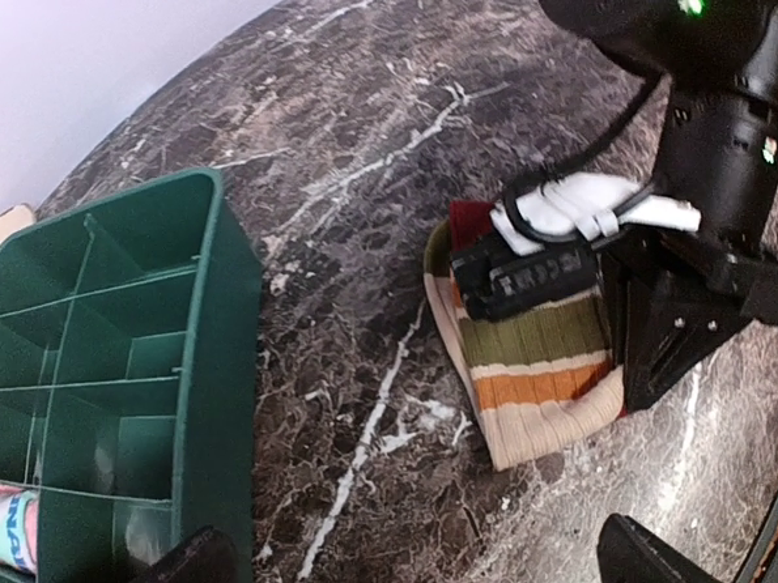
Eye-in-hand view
> Which of the image's two halves, left or right, should you print if you want the part of the green compartment tray @ (128, 293) in the print?
Options: right | left
left
> In a per-half count of items, which half's total, right or left, does the sock @ (539, 375) not add to?
Options: left | right
left
> If this photo were flipped vertically, would the sock @ (539, 375) appear on the right or left side of the gripper?
Options: right | left
right
